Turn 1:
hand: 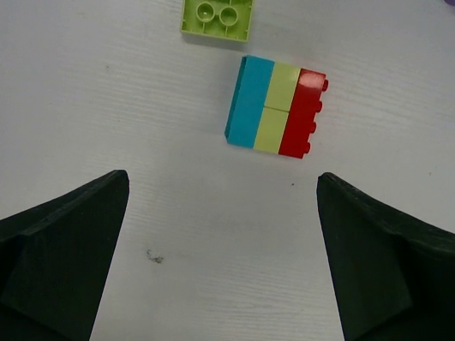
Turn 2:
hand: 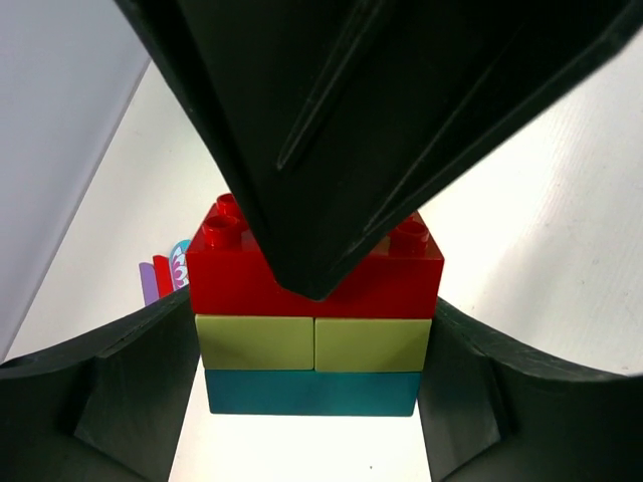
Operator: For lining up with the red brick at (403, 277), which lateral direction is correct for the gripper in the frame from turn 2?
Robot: right
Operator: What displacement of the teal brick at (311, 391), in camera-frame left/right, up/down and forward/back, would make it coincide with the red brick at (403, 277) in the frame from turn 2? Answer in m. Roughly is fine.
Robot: right by 0.02 meters, up by 0.04 meters, back by 0.02 meters
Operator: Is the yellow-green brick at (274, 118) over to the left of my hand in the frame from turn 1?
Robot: no
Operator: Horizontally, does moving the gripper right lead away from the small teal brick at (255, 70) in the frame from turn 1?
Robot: no
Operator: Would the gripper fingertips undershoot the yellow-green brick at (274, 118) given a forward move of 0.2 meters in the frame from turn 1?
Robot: no
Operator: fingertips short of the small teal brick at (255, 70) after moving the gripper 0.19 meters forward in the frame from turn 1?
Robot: no
